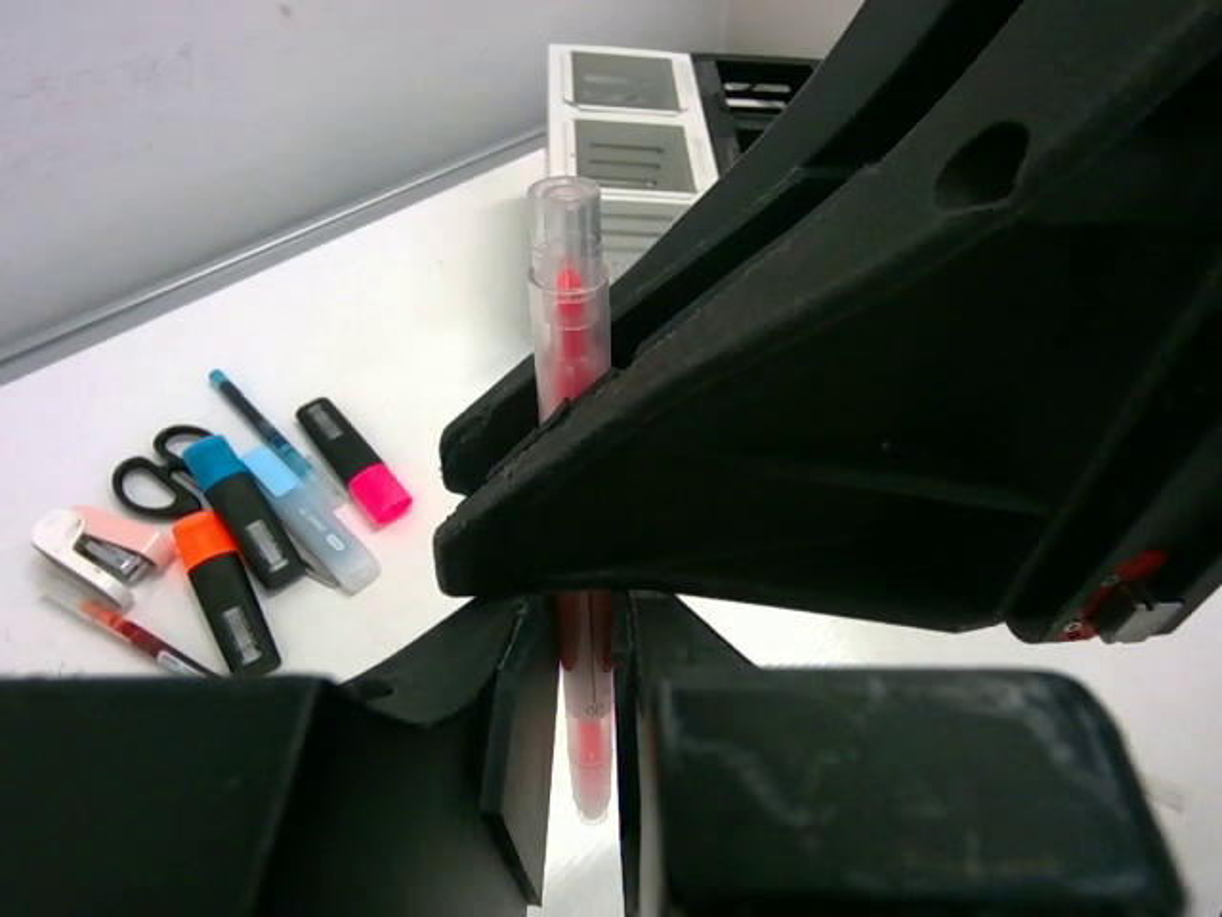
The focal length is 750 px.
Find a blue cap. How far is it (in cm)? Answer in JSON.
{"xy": [210, 459], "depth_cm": 43.4}
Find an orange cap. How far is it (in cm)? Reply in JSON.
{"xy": [201, 535], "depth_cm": 41.4}
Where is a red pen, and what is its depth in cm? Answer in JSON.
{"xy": [569, 285], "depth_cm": 9.3}
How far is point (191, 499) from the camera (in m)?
0.435
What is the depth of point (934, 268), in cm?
7.0
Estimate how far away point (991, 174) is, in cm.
6.6
